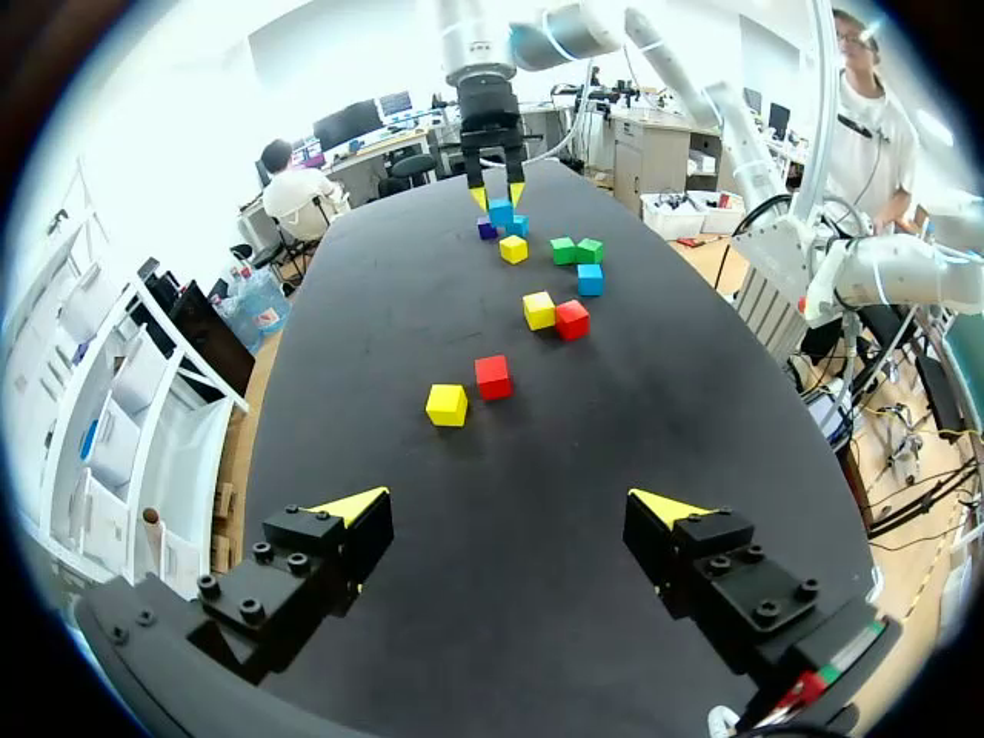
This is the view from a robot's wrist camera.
To pick up the yellow cube near (449, 400), how wide is it across? Tell me briefly.
Answer:
Maybe 3.8 cm.
From where this photo was taken, how far away is the red cube near (489, 369)? Tell me briefly.
Answer:
Looks like 31.9 cm.
the blue cube near (589, 272) or the yellow cube near (449, 400) nearer to camera
Answer in a sentence.
Answer:
The nearer one is the yellow cube.
